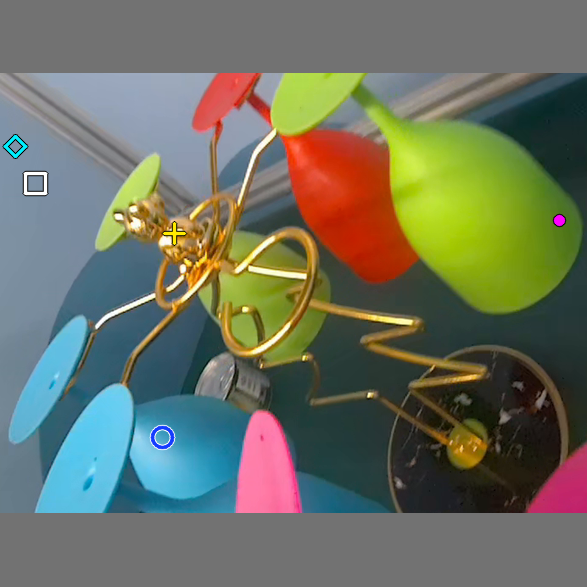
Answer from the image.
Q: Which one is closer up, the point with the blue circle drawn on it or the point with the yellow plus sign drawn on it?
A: the point with the yellow plus sign drawn on it
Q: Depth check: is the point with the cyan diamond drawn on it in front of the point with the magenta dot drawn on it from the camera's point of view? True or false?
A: false
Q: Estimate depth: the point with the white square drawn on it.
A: 83.8 cm
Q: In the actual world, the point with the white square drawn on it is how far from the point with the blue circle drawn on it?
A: 60.9 cm
